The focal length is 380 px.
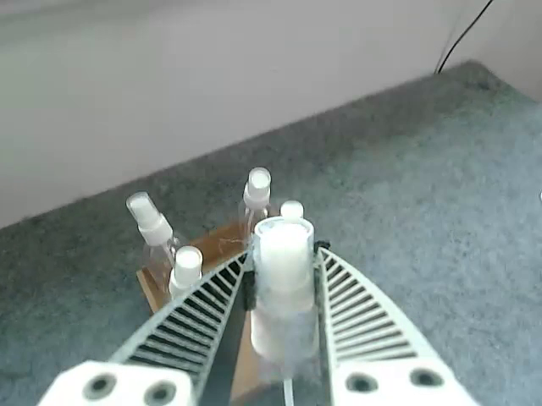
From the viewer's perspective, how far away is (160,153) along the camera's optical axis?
1.620ft

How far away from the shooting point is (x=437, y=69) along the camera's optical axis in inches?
25.69

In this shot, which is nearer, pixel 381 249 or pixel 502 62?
pixel 381 249

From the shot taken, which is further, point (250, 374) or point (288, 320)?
point (250, 374)

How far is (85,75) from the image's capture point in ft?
1.25

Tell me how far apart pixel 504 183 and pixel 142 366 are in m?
0.52

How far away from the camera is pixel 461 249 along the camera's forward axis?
424 millimetres

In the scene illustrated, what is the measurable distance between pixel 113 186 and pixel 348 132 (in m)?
0.33

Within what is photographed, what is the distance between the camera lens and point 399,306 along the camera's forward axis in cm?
38.3

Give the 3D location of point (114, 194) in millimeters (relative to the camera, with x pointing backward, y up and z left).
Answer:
(-484, 10, 197)

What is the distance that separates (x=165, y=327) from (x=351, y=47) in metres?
0.52

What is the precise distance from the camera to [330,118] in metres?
0.58

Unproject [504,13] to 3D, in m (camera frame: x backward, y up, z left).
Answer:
(-0.625, 0.312, -0.383)

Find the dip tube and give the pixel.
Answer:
(288, 392)

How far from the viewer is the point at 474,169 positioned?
1.651 feet

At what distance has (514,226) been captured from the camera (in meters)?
0.44

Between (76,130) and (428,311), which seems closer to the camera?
(428,311)

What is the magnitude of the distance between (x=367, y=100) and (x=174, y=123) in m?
0.31
